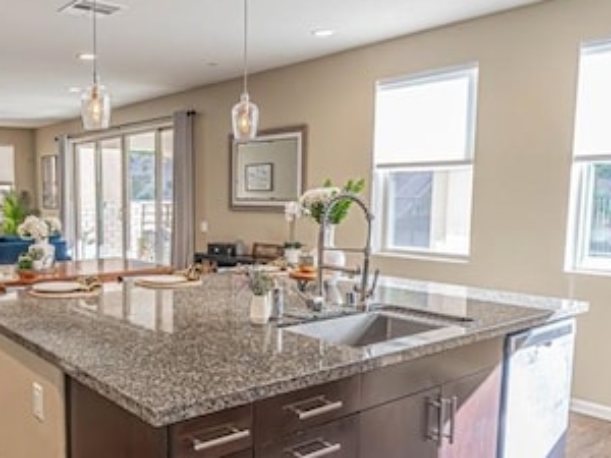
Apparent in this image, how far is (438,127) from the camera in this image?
491 centimetres

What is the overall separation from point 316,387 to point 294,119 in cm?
432

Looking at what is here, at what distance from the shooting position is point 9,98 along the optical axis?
22.7 ft

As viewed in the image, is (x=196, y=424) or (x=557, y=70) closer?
(x=196, y=424)

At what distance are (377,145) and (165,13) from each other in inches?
82.0

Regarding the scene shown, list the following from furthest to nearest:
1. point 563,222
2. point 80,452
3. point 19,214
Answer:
1. point 19,214
2. point 563,222
3. point 80,452

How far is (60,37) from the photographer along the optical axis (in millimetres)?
4399

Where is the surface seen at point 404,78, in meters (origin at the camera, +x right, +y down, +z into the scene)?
(0.71, -1.17, 5.03)

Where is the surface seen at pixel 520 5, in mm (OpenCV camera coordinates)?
(1311, -1432, 4358)

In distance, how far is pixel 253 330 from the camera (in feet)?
6.76

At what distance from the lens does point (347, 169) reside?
5392mm

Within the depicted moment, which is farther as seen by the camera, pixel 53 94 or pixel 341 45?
pixel 53 94

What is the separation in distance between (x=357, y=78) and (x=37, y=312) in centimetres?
383

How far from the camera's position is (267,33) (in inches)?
185

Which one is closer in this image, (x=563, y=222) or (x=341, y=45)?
(x=563, y=222)

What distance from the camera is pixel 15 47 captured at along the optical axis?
4.62 metres

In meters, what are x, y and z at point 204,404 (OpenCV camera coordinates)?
(-0.24, 0.41, 1.35)

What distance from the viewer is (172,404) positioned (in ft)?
4.27

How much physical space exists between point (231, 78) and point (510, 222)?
322 centimetres

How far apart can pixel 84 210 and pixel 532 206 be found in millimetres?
6582

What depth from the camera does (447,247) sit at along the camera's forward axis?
4904mm

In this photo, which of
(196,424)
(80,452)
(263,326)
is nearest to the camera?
(196,424)

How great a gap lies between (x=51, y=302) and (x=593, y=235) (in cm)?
336
